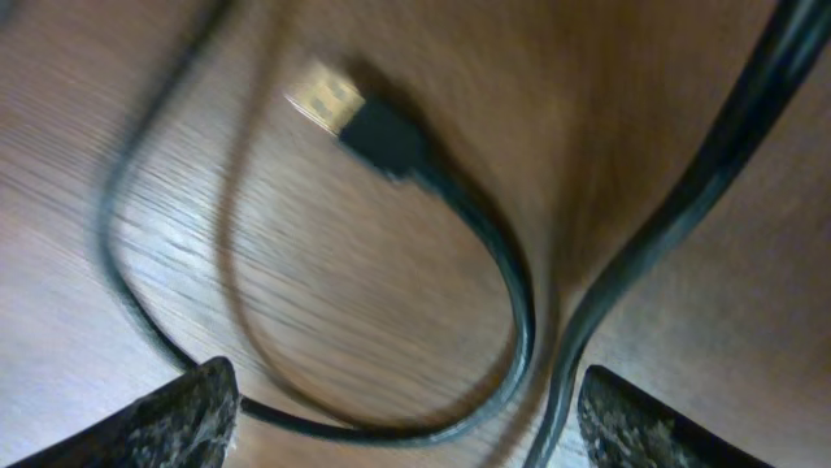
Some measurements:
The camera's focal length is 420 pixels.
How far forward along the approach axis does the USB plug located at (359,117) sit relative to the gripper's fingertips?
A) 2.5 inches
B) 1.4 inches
B
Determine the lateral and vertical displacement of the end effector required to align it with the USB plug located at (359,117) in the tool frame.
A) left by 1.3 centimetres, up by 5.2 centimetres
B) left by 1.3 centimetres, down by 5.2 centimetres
A
